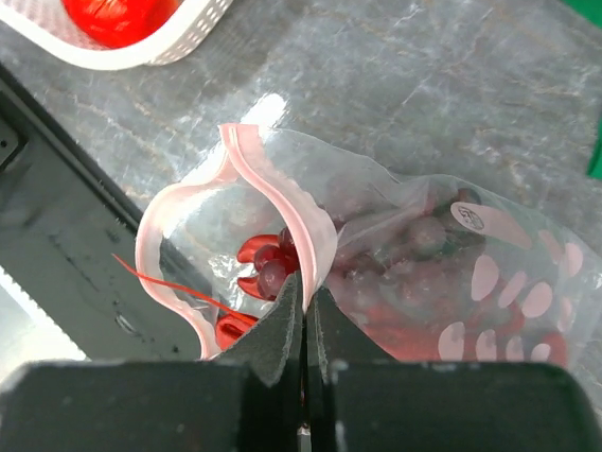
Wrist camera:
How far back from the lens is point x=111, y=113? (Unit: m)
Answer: 0.364
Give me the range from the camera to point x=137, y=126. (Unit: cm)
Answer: 36.3
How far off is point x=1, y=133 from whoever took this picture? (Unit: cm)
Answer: 36.8
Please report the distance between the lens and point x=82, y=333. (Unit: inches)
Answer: 15.1
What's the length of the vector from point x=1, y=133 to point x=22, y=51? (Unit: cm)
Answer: 7.4
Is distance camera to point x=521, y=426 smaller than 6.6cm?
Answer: Yep.
